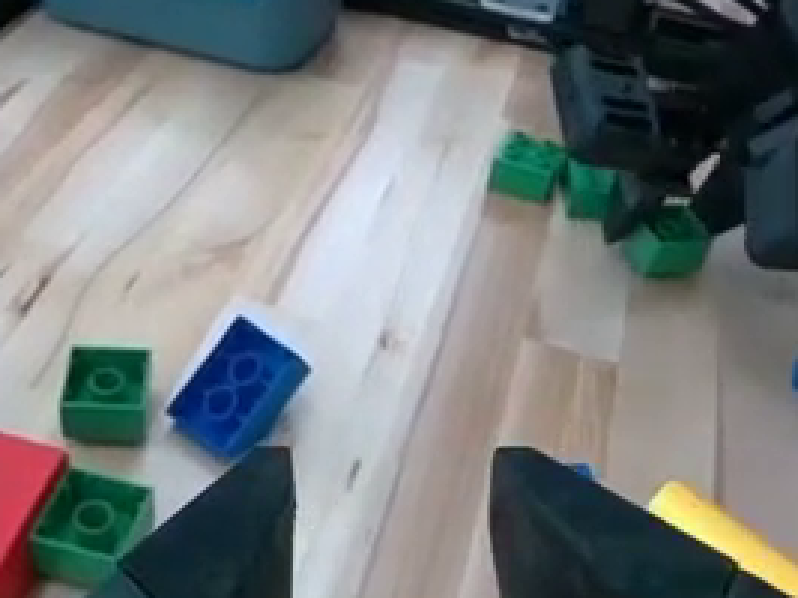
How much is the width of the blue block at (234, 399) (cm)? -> About 3.7 cm
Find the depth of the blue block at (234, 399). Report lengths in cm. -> About 37.4 cm
